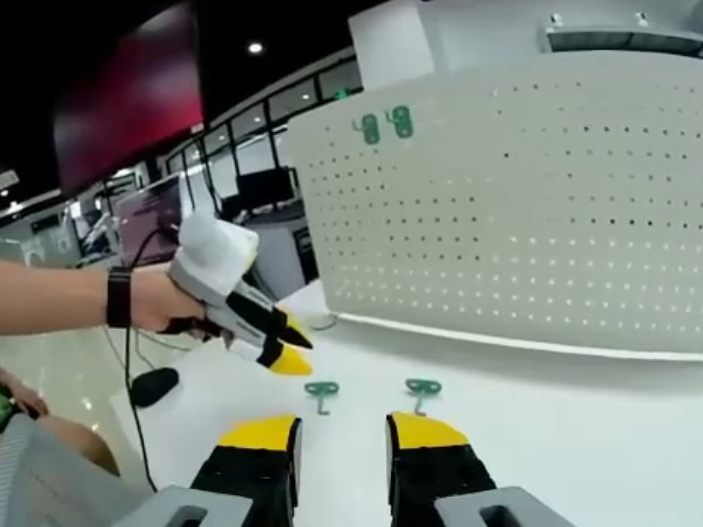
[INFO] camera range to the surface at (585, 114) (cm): 25.0
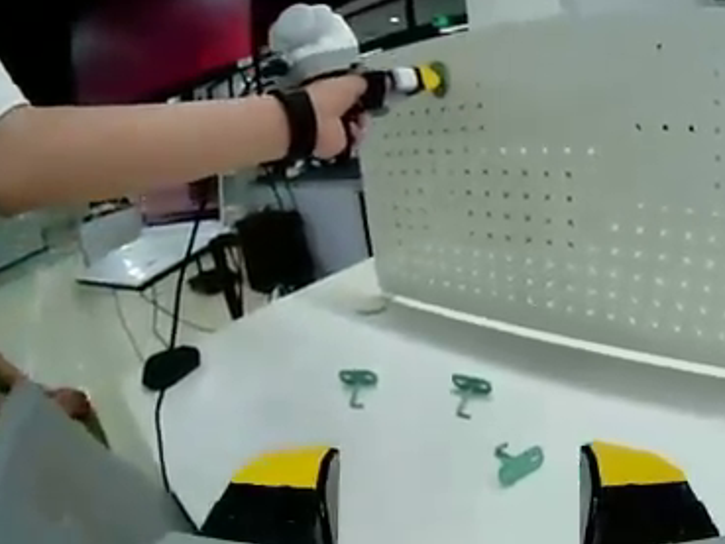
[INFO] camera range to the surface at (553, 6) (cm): 202.2
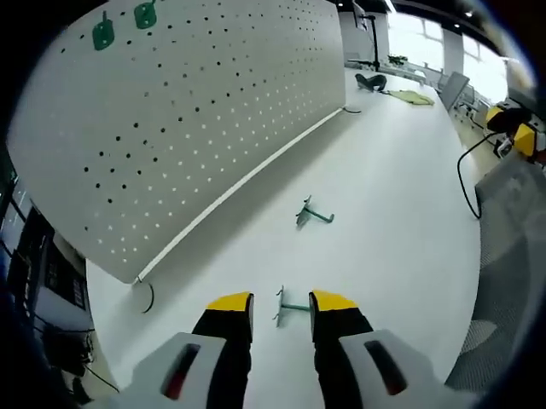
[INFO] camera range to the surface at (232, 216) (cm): 26.6
